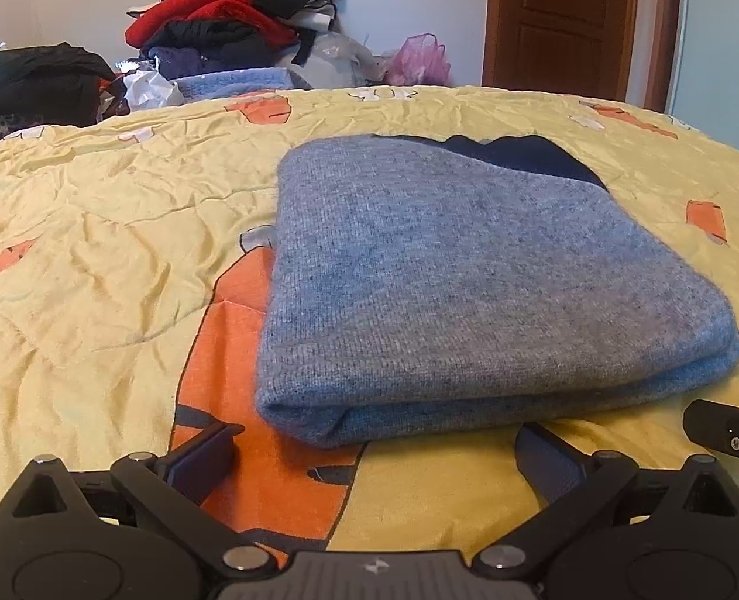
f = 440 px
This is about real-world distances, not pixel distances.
Please compute the straight-line distance between pixel <30, 150> and pixel <638, 211>.
approx. 74.7 cm
What's the range from the camera to pixel <334, 503>?
approx. 13.4 cm
From this vantage point, how far off is pixel <100, 450>?
approx. 13.7 cm
How far does the camera sit from pixel <244, 255>?
approx. 24.5 cm
